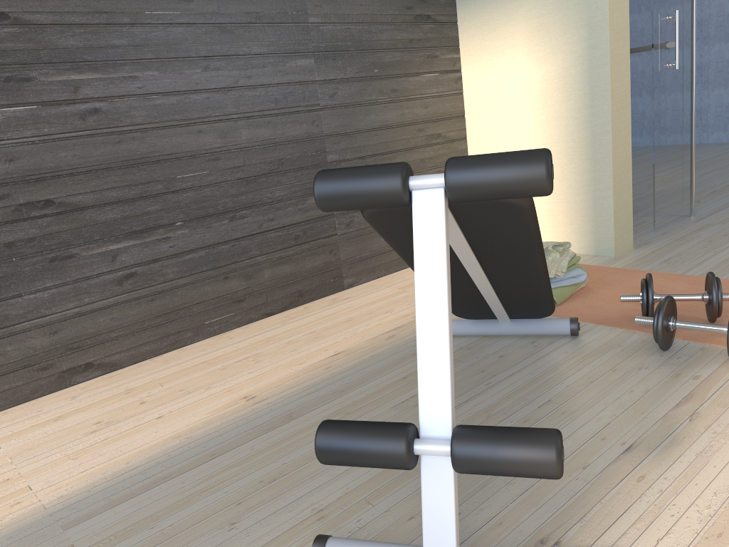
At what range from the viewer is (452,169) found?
111 centimetres

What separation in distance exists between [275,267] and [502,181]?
191 cm

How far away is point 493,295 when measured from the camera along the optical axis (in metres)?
1.88

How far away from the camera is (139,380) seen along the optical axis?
91.1 inches

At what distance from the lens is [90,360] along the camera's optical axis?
2373mm

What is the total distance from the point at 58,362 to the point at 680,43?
11.4ft

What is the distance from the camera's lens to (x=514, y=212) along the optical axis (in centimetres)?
124

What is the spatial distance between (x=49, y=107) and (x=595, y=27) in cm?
237

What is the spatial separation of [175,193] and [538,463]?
1932mm

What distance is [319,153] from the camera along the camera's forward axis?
2.97 m

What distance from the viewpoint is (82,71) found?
7.38 feet

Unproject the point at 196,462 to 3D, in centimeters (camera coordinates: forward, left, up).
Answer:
(169, 45, -50)

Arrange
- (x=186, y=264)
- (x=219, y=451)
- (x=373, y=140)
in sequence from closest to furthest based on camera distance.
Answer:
1. (x=219, y=451)
2. (x=186, y=264)
3. (x=373, y=140)

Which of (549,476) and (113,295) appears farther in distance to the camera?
(113,295)

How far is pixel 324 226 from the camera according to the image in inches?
120

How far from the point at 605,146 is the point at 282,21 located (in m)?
1.62

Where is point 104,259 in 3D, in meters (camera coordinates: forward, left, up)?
(2.37, 0.98, 0.05)

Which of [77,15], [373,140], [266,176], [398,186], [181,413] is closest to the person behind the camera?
[398,186]

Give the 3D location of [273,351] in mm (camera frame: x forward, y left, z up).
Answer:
(2441, 351, -301)

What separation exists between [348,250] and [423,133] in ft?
2.64

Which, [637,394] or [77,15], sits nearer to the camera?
[637,394]

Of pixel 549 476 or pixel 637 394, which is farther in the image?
pixel 637 394

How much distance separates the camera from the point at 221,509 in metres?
1.46
